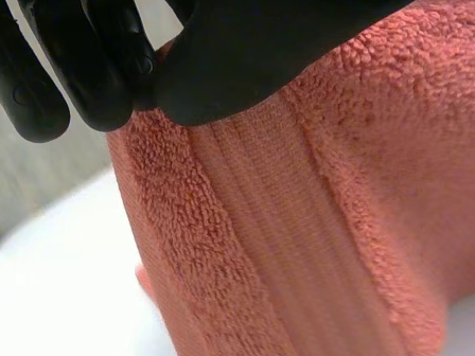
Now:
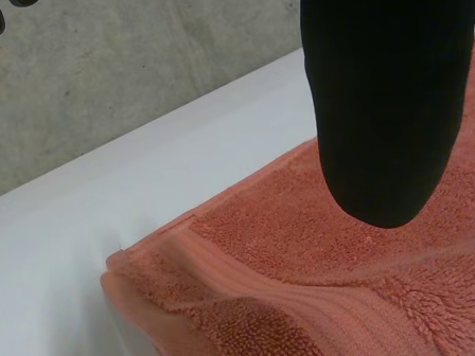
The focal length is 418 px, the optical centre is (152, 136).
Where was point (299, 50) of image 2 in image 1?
hidden
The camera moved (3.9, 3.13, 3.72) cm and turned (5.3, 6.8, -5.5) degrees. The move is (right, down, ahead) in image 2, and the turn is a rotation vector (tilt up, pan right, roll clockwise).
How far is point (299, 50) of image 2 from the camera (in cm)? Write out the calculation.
Match in image 1: hidden, so can't triangulate
Depth by eye ≈ 73.8 cm
